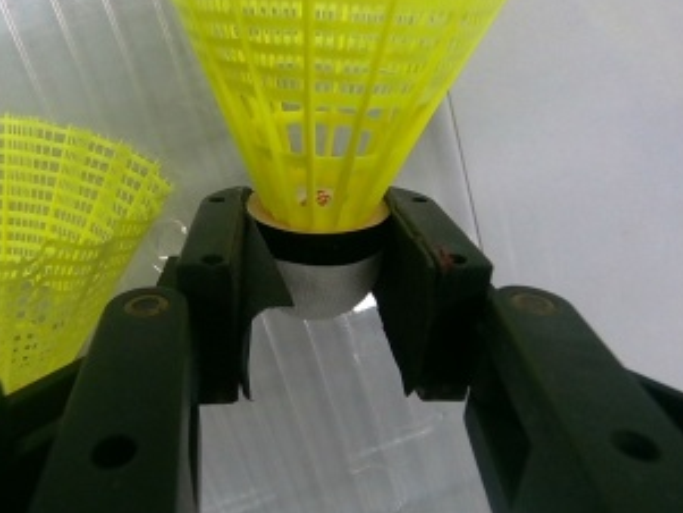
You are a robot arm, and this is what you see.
1. How far does the camera sit from the spot at x=582, y=200?
A) 0.143 meters
B) 0.072 meters
A
2. What's the spatial distance between the spot at x=597, y=189 and the spot at x=582, y=200 in meters?
0.005 meters.
3. Camera-to-spot at x=466, y=282 range?
A) 0.081 meters
B) 0.117 meters
C) 0.168 meters
D) 0.242 meters
A
4. How far does the camera sit from the spot at x=30, y=12?
A) 0.099 meters
B) 0.049 meters
A
5. Let me know the depth of the spot at x=597, y=189.
A) 0.031 meters
B) 0.066 meters
C) 0.143 meters
C
